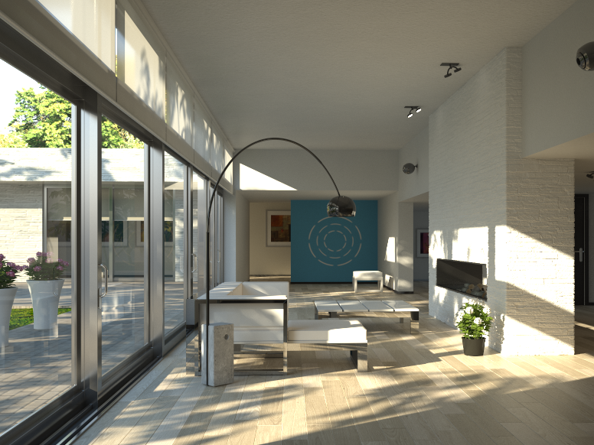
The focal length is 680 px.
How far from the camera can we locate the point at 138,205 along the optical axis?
20.4ft

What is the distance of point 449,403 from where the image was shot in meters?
4.66

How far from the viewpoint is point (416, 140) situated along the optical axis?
12.3m

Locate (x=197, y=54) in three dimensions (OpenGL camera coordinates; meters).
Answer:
(-1.02, 1.72, -7.08)

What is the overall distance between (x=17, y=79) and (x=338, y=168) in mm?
10883

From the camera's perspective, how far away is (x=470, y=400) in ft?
15.6

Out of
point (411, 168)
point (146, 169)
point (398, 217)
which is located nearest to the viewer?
point (146, 169)

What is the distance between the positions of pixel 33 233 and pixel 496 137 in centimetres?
474

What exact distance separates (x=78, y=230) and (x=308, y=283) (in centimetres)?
1318

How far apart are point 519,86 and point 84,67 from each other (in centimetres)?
431

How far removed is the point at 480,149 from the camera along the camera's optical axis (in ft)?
24.7

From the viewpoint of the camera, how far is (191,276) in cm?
849

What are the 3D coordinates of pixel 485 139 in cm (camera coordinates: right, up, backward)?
(205, 90, -731)

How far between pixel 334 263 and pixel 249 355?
11.3 metres

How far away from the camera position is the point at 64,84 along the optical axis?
14.3 ft

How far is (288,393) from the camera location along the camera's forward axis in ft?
16.5

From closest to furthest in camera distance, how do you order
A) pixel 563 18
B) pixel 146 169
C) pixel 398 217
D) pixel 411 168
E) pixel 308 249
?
1. pixel 563 18
2. pixel 146 169
3. pixel 411 168
4. pixel 398 217
5. pixel 308 249

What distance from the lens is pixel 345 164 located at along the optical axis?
14.3 m

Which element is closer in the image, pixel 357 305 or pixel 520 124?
pixel 520 124

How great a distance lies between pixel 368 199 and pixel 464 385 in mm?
12604

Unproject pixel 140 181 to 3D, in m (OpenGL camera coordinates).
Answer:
(-1.42, 0.37, -6.28)

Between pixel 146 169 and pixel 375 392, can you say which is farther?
pixel 146 169

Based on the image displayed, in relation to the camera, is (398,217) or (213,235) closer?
(213,235)
